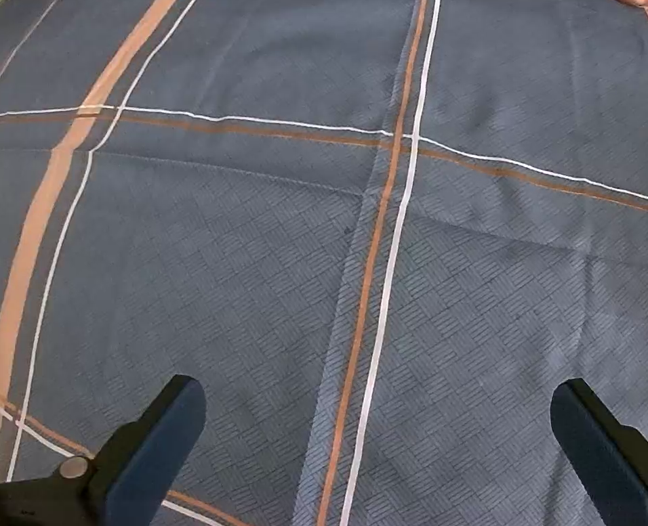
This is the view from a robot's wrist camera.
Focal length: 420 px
Point (600,485) — depth in meters? Answer in JSON.
Answer:
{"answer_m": 0.068}
Is point (360,422) or is point (227,105) the farther one from the camera? Answer in JSON.
Answer:
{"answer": "point (227,105)"}
i need the depth for point (252,123)
(Unit: meters) Answer in JSON.
Answer:
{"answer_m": 0.234}
Is point (553,213) out past 0.31 meters from the camera? Answer in JSON.
Answer:
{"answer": false}
If I'm looking through this camera, how far away is point (172,525) in meters? Answer in JSON.
Answer:
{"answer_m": 0.166}
Point (378,48) is less than 0.4 meters from camera, true? Answer in JSON.
Answer:
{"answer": true}
I need the actual distance from point (360,422) to point (600,485), not the on-screen one. (Unit: meters) Answer in JSON.
Answer:
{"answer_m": 0.117}
Can you measure point (227,105) to point (172,525) in meters? Answer in JSON.
Answer:
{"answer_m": 0.238}
